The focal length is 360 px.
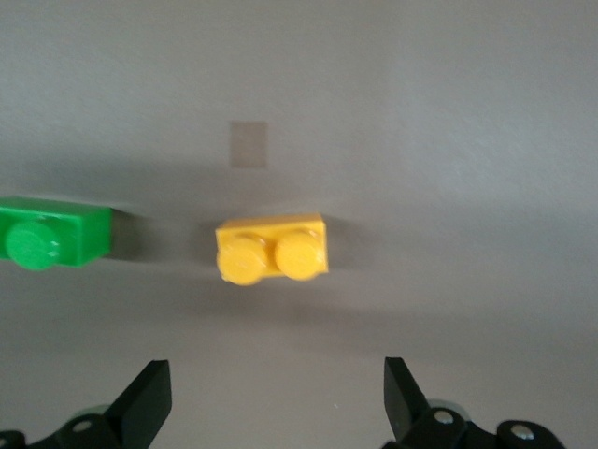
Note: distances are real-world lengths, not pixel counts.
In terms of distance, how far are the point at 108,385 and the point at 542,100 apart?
1.192 ft

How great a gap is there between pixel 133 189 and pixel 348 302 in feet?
0.547

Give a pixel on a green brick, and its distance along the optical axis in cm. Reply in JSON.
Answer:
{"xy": [51, 234], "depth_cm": 19.0}

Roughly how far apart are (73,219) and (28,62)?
0.347 feet

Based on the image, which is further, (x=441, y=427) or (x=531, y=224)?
(x=531, y=224)

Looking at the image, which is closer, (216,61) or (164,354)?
(216,61)

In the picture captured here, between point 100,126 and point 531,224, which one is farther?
point 531,224

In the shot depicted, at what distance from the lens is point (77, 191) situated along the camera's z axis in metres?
0.237

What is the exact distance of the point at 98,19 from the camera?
22.0cm

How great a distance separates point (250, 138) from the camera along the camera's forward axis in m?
0.236

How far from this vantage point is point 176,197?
0.241 metres

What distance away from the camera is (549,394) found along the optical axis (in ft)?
0.919

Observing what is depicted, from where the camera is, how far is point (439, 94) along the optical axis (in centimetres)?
23.7

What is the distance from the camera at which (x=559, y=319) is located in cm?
26.9

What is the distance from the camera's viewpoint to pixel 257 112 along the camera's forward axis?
0.767ft

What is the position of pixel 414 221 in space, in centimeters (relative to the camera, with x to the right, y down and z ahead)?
(7.8, -0.5, 25.1)

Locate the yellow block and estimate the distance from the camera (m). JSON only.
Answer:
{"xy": [273, 250], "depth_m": 0.207}

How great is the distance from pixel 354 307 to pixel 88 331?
0.623ft

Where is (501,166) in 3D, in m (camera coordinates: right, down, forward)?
(0.137, -0.043, 0.247)
